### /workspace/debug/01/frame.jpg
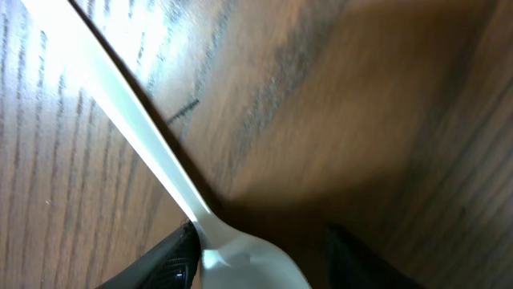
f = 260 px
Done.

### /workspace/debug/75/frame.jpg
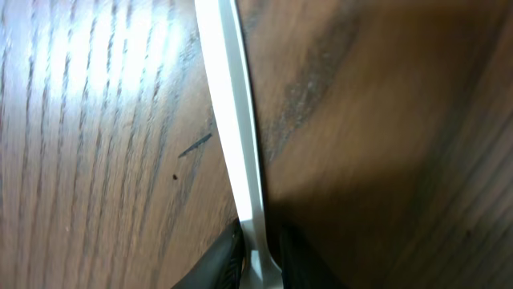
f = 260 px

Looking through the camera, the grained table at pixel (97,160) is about 0.088 m away.
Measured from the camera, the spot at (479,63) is 0.077 m away.
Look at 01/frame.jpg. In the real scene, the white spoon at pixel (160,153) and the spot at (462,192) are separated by 0.106 m, point to point.
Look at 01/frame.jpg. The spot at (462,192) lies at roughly 0.092 m from the camera.
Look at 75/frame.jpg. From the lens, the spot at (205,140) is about 0.084 m away.
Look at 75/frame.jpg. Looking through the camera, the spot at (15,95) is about 0.081 m away.
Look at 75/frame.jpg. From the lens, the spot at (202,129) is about 0.083 m away.
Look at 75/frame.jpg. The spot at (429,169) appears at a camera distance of 0.088 m.
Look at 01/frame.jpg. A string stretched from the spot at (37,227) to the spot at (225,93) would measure 0.086 m.
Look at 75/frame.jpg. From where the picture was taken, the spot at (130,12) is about 0.074 m away.
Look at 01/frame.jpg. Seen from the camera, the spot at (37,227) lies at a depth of 0.095 m.
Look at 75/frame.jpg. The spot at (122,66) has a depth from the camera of 0.078 m.
